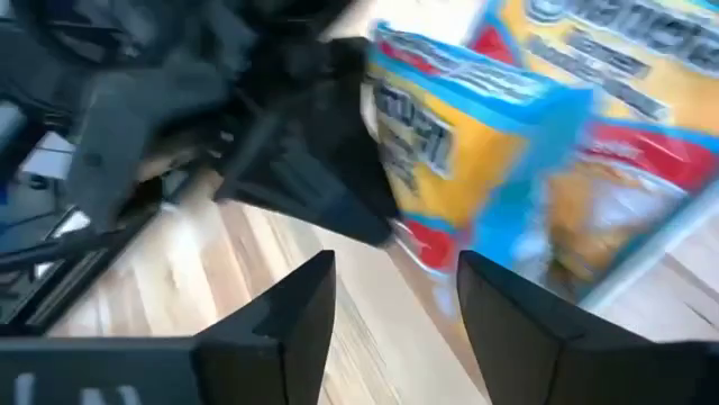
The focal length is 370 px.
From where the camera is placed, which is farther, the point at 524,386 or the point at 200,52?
the point at 200,52

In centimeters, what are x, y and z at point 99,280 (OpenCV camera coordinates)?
(-34.2, 9.9, 46.8)

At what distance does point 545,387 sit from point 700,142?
5.01 inches

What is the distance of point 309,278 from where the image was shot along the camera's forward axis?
8.4 centimetres

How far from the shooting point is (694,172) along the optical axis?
0.437ft

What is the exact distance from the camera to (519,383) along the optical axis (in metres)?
0.071

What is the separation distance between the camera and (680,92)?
13.4 centimetres

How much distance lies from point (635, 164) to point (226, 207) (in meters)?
0.352

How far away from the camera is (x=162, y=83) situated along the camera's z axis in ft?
0.325

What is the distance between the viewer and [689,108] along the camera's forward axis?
13.3 cm

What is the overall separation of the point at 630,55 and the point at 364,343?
0.228m

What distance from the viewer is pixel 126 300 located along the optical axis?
426mm

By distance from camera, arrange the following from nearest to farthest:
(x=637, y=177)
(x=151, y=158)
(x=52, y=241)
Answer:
(x=151, y=158) → (x=637, y=177) → (x=52, y=241)

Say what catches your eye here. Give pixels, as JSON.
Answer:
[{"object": "blue-edged packets", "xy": [507, 169]}]

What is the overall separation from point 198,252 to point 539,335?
0.386 m

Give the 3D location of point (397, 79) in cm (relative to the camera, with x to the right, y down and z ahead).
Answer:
(1.5, -5.4, 15.7)

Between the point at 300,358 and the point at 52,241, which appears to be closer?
the point at 300,358

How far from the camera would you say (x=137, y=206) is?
0.402 feet
